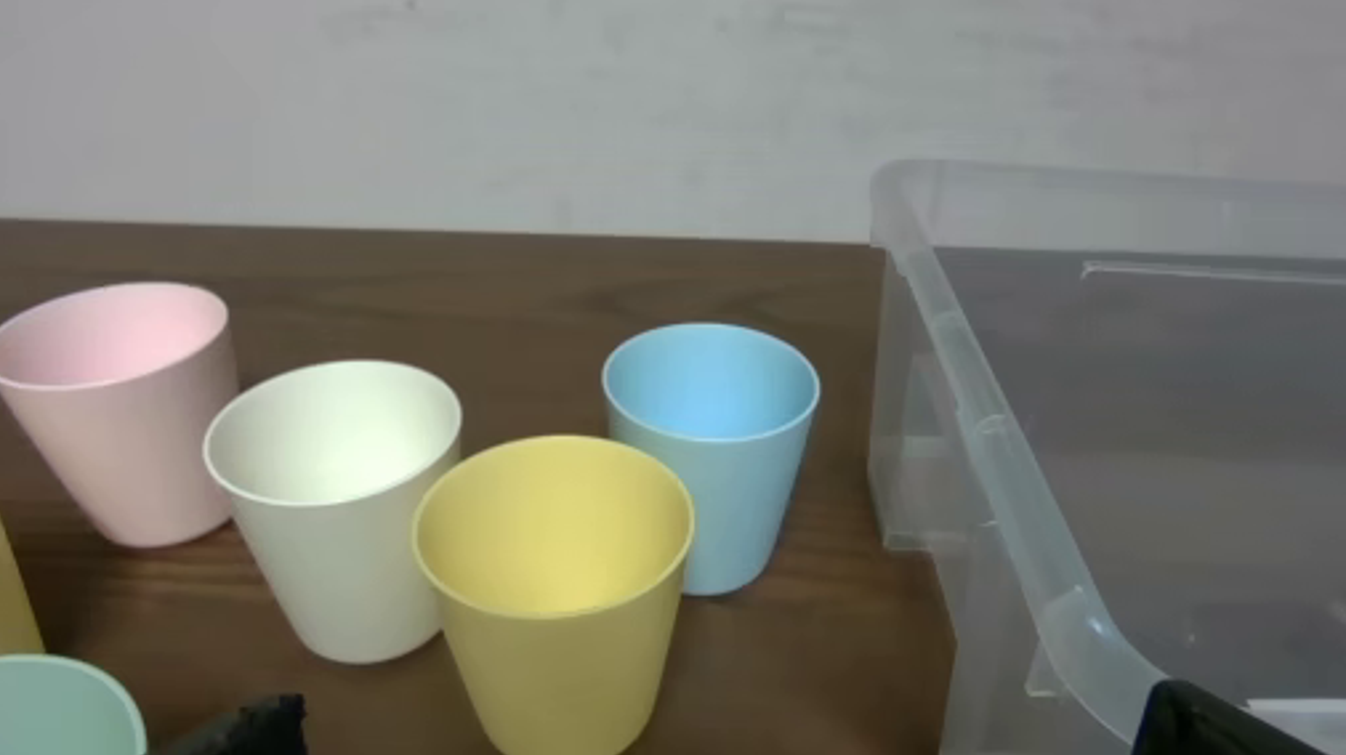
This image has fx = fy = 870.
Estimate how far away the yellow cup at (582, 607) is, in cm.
27.2
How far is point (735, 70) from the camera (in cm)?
54.2
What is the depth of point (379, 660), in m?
0.298
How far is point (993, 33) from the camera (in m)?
0.535
